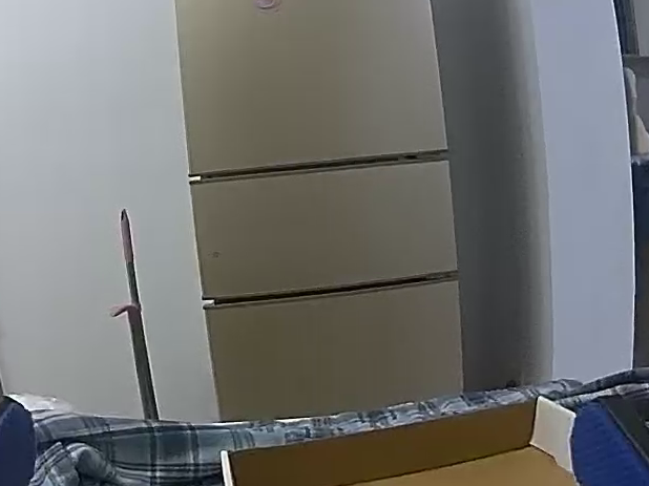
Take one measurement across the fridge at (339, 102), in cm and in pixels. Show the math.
Real size ≈ 51.2 cm
Edge pixels: (185, 118), (439, 92)
Size in the image = √((439 − 185)² + (118 − 92)²) = 255 px
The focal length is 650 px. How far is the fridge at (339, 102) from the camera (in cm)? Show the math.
Depth = focal length × real size ÷ size in the image = 650 × 51.2 ÷ 255 = 130.5 cm
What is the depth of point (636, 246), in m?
1.500
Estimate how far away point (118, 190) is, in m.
1.723
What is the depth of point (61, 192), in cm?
170.9
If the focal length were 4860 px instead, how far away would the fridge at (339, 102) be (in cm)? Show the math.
Depth = focal length × real size ÷ size in the image = 4860 × 51.2 ÷ 255 = 975.8 cm
